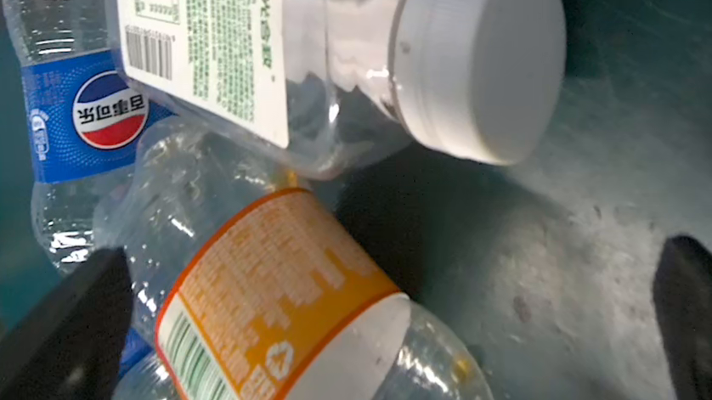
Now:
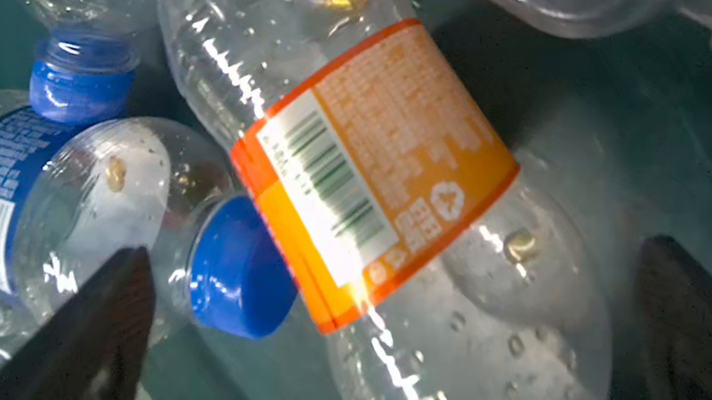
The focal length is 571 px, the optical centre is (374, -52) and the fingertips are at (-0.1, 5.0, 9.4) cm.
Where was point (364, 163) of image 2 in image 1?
[216, 346]
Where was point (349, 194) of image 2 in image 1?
[210, 378]
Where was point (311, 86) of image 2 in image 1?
[177, 290]
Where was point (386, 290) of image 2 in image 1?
out of view
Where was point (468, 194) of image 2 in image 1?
[298, 347]
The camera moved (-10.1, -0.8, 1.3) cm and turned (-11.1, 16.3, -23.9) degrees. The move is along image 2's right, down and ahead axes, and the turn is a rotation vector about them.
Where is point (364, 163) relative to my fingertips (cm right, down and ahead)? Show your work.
Same point in image 1: (216, 346)
Lens distortion: small
Corrected for the turn = (216, 346) rotated by (11.1, -16.3, 23.9) degrees = (-91, 117)
Disparity in x = -91 - 364 = -455 px
Pixels from centre = -91 - 374 = -465 px
Depth = (focal length · move right - pixels from centre · move ahead) / disparity = (571 · (-10.1) - (-465) · 1.3) / (-455) = (-5767.1 - (-604.5)) / (-455) = -5162.6 / (-455) = 11.3 cm
Right of the camera ≈ -0.2 cm
Down from the camera ≈ 4.0 cm
Offset = (right, down, depth) - fingertips = (-0.2, 4.0, 11.3) - (-0.1, 5.0, 9.4) = (-0.1, -1.0, 1.9) cm
Between the fingers? no
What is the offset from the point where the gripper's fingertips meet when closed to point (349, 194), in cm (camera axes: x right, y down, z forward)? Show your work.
Same point in image 1: (210, 378)
Lens distortion: small
Corrected for the turn = (210, 378) rotated by (11.1, -16.3, 23.9) degrees = (-109, 145)
Disparity in x = -109 - 349 = -458 px
Pixels from centre = -109 - 374 = -483 px
Depth = (focal length · move right - pixels from centre · move ahead) / disparity = (571 · (-10.1) - (-483) · 1.3) / (-458) = (-5767.1 - (-627.9)) / (-458) = -5139.2 / (-458) = 11.2 cm
Right of the camera ≈ -0.5 cm
Down from the camera ≈ 4.5 cm
Offset = (right, down, depth) - fingertips = (-0.5, 4.5, 11.2) - (-0.1, 5.0, 9.4) = (-0.4, -0.5, 1.8) cm
Between the fingers? no
